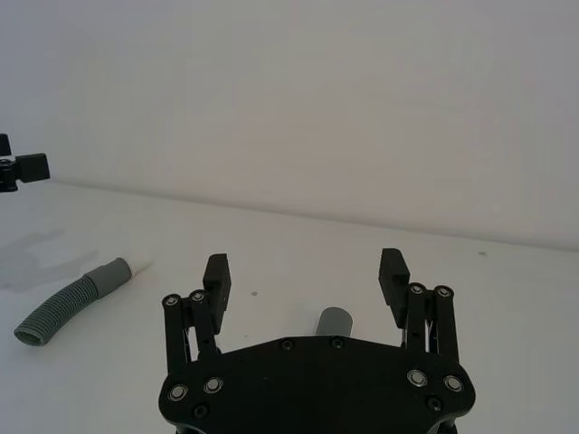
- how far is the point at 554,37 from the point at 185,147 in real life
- Around 35.1 cm.
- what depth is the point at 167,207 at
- 41.6 cm.
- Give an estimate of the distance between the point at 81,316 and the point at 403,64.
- Roughly 34.0 cm.
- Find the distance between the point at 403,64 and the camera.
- Roughly 30.4 cm from the viewpoint.
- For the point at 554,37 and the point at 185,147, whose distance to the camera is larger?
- It's the point at 185,147.
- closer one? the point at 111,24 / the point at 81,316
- The point at 81,316 is nearer.
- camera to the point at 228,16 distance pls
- Estimated at 30.9 cm.
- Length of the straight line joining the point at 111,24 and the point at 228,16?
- My estimate is 11.8 cm.
